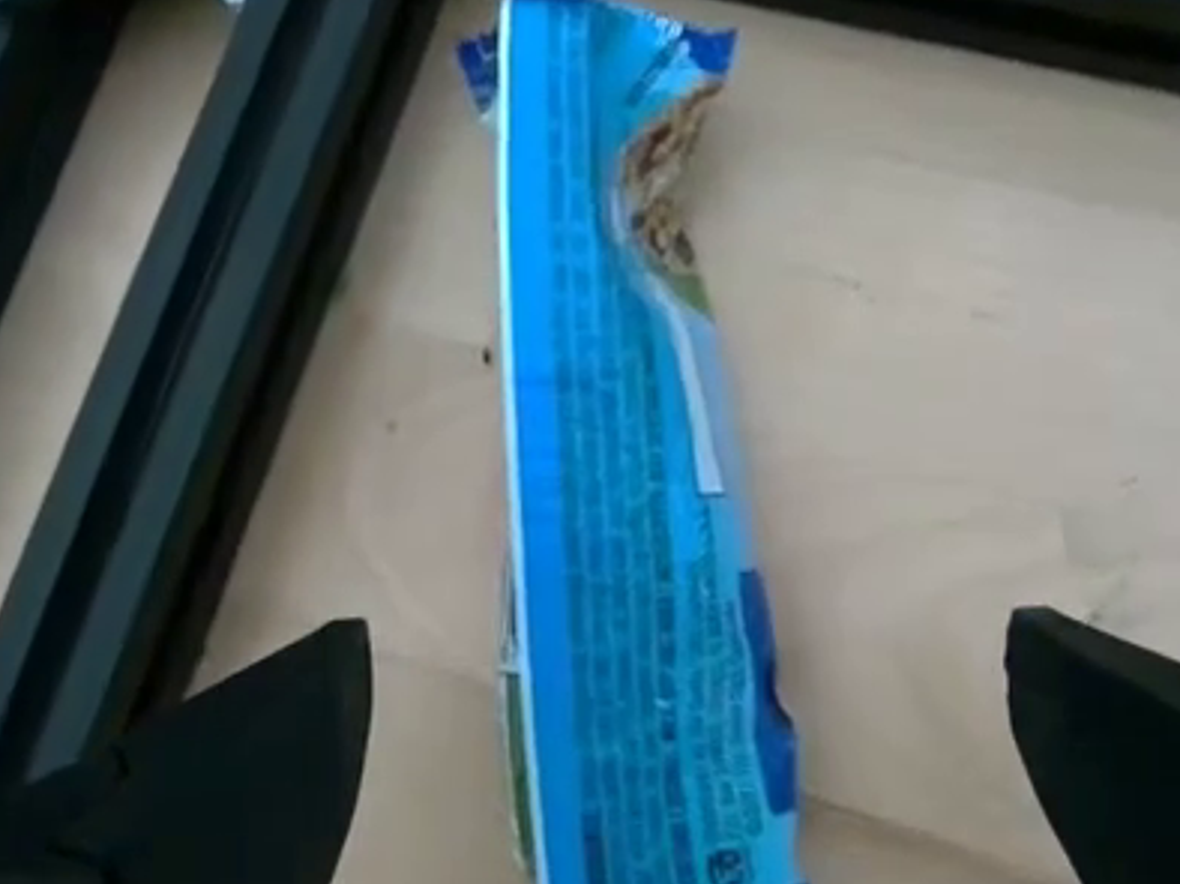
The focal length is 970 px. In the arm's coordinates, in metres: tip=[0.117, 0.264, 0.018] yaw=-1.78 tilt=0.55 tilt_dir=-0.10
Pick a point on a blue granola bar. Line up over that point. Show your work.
Blue granola bar: pixel (630, 495)
Spot straight below the gripper: (680, 645)
Offset right in the picture ≈ -0.006 m
Offset up in the picture ≈ 0.017 m
Picture right, in the arm's axes = (cos(yaw), sin(yaw)) = (cos(-1.78), sin(-1.78)) = (-0.208, -0.978)
Picture up, in the arm's axes = (-sin(yaw), cos(yaw)) = (0.978, -0.208)
Move = offset right × picture right + offset up × picture up = -0.006 × (-0.208, -0.978) + 0.017 × (0.978, -0.208) = (0.018, 0.002) m
Goal = tip + move = (0.117, 0.264) + (0.018, 0.002) = (0.135, 0.266) m
Distance to move = √(0.018² + 0.002²) = 0.018 m
Lined up before moving (within 0.02 m)? 0.018 < 0.02, so yes
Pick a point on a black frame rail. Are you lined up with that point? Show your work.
Black frame rail: pixel (160, 376)
Spot straight below the gripper: (680, 645)
Offset right in the picture ≈ -0.072 m
Offset up in the picture ≈ 0.038 m
Picture right, in the arm's axes = (cos(yaw), sin(yaw)) = (cos(-1.78), sin(-1.78)) = (-0.208, -0.978)
Picture up, in the arm's axes = (-sin(yaw), cos(yaw)) = (0.978, -0.208)
Move = offset right × picture right + offset up × picture up = -0.072 × (-0.208, -0.978) + 0.038 × (0.978, -0.208) = (0.052, 0.063) m
Goal = tip + move = (0.117, 0.264) + (0.052, 0.063) = (0.169, 0.327) m
Distance to move = √(0.052² + 0.063²) = 0.082 m
Lined up (within 0.02 m)? 0.082 ≥ 0.02, so no
